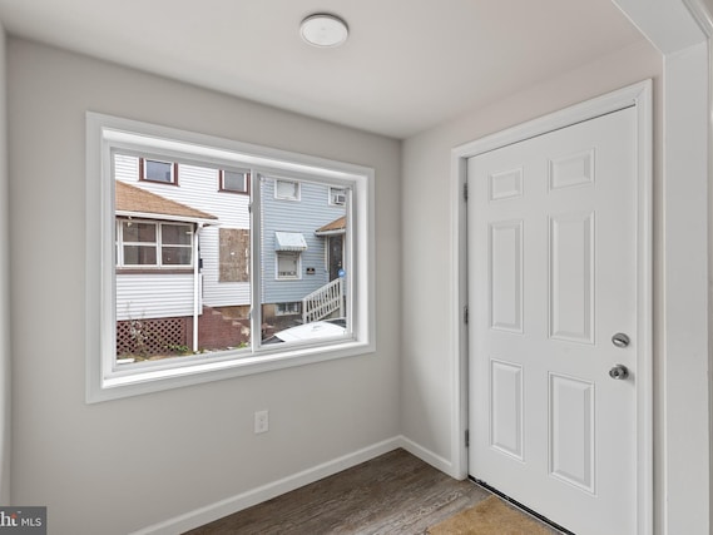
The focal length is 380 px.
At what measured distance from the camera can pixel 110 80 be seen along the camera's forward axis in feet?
6.06

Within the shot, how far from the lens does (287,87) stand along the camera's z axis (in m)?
2.09

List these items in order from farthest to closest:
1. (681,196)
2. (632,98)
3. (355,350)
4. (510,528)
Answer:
(355,350)
(510,528)
(632,98)
(681,196)

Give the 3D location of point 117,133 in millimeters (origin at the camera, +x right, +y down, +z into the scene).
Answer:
(-1175, -658, 1888)

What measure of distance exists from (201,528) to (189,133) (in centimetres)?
212

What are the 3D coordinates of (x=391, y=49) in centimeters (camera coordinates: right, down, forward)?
(16, -99, 173)

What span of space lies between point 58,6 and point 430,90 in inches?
66.5

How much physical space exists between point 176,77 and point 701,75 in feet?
7.41

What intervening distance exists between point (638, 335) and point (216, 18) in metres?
2.24

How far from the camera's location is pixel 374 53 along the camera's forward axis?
1.76 metres

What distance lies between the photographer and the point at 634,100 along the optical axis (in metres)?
1.67

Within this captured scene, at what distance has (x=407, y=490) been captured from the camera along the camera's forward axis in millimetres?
2385

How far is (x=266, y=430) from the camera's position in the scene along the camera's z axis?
2.31 meters

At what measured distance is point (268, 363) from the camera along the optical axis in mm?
2325

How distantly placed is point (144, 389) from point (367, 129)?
2117 mm

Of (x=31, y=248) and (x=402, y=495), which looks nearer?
(x=31, y=248)

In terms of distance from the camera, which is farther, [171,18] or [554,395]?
[554,395]

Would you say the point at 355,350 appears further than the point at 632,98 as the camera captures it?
Yes

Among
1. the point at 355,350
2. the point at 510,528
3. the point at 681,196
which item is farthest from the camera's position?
the point at 355,350

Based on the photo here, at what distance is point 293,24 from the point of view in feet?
5.15

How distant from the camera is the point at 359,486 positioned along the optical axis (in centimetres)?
243

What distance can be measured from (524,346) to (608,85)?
4.51 ft

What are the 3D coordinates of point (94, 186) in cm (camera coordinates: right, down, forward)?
(-123, -38, 180)
